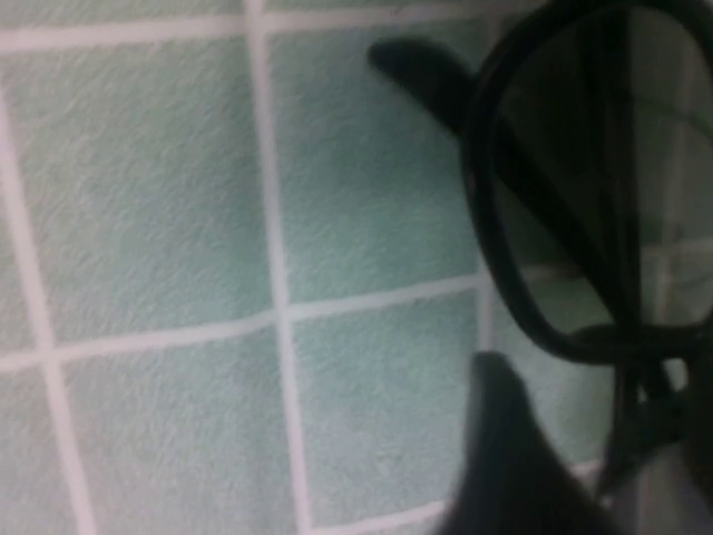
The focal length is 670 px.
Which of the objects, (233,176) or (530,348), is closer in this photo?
(233,176)

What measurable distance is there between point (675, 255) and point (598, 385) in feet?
0.107

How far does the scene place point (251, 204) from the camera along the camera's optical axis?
4.48 inches

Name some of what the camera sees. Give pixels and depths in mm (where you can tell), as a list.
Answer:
- glasses (557, 223)
- green checked tablecloth (168, 223): 111 mm

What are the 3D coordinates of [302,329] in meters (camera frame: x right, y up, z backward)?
(-0.010, -0.009, -0.124)

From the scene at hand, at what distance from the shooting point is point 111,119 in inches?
4.07

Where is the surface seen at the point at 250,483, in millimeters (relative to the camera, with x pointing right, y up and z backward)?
(-20, -39, -131)

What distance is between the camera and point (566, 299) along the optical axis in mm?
133

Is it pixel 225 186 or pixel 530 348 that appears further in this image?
pixel 530 348

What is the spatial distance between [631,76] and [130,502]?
11.8cm

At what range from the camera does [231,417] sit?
12.5 cm

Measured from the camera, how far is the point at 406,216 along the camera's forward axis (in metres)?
0.123

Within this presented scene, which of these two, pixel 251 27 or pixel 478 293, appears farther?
pixel 478 293

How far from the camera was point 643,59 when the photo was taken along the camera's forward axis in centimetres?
12.1

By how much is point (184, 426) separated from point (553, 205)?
0.254 ft

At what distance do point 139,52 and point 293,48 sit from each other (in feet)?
0.077

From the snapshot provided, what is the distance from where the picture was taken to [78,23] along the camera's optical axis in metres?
0.098

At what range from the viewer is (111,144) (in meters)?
0.105
